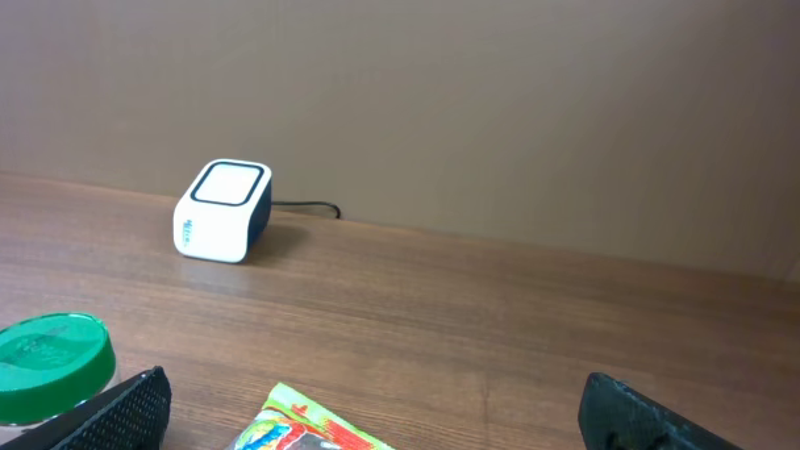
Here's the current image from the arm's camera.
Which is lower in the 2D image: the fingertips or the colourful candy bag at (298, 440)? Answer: The colourful candy bag at (298, 440).
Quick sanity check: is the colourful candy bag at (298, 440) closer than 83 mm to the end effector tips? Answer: No.
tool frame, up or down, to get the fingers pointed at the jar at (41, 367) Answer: Down.
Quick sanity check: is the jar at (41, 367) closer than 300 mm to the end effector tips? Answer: Yes.
